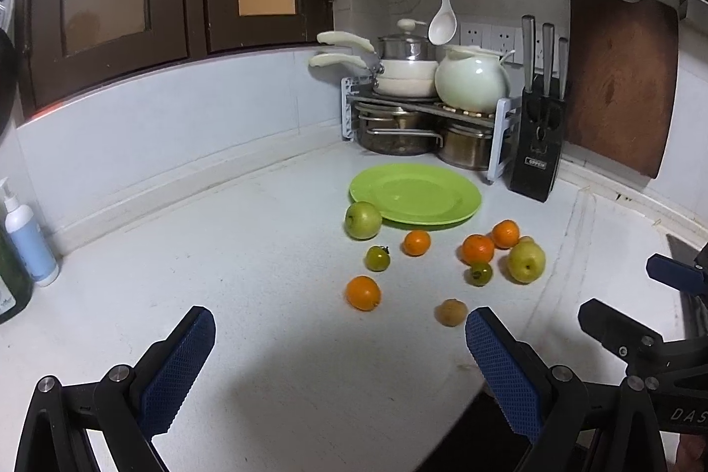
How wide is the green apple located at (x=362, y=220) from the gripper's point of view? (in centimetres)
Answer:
That'd be about 5 centimetres.
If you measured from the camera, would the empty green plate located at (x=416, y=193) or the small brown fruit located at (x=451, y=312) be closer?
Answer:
the small brown fruit
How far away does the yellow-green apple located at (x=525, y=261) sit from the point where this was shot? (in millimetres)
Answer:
It's roughly 304 millimetres from the lens.
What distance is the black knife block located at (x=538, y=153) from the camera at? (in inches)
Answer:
I'd say 18 inches.
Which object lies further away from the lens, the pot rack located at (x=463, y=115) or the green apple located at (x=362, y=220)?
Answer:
My answer is the pot rack.
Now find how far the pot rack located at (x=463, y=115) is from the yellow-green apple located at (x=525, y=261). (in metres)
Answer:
Approximately 0.33 metres.
